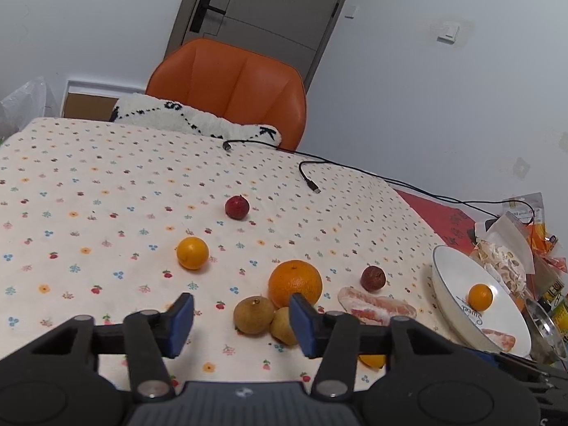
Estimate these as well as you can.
1. Is the measured width of the small brownish-yellow fruit at (253, 313) below 40 mm? Return a boolean.
True
2. Which side of the image would the white plate at (456, 272) move toward on its way to the small orange at (192, 252), the left or the right?
Left
3. With fingers that open to 10 mm, is the small orange at (192, 252) too wide for the gripper to close around it? Return a boolean.
True
4. which way does the large orange at (292, 276) need to move to get to the white plate at (456, 272)? left or right?
Right
5. Camera directions only: what left/right, up/down and forward/back move takes the small brownish-yellow fruit at (253, 313) to the large orange at (292, 276)? In mm, please. Roughly is fine.
29 mm to the right / 20 mm up / 27 mm forward
6. The white plate at (456, 272) is fixed in place. Closer to the camera or farther from it: which way does the small orange at (192, 252) have to go to reach it?
Farther
